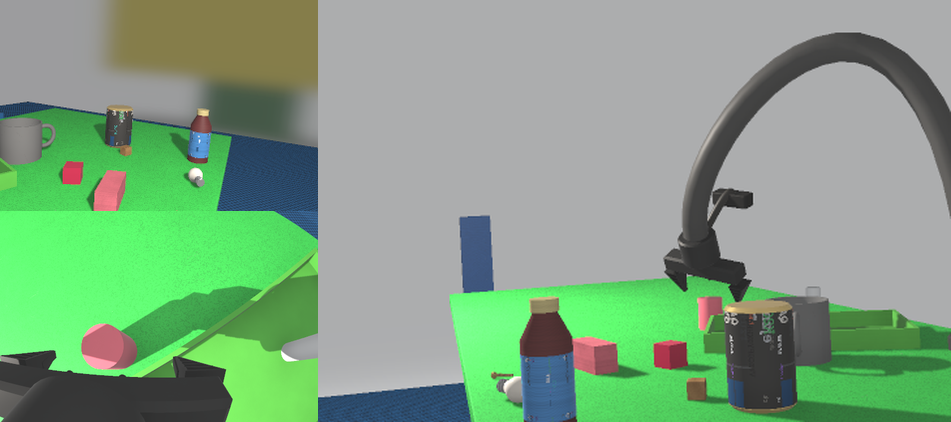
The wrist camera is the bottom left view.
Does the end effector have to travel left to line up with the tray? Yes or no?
No
